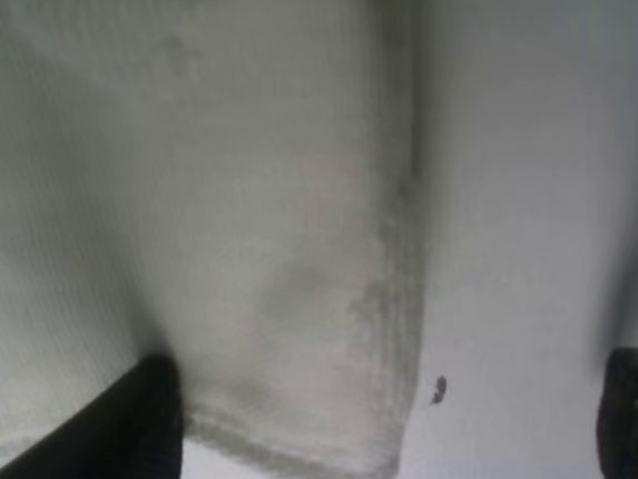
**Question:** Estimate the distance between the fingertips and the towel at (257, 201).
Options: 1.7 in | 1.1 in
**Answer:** 1.7 in

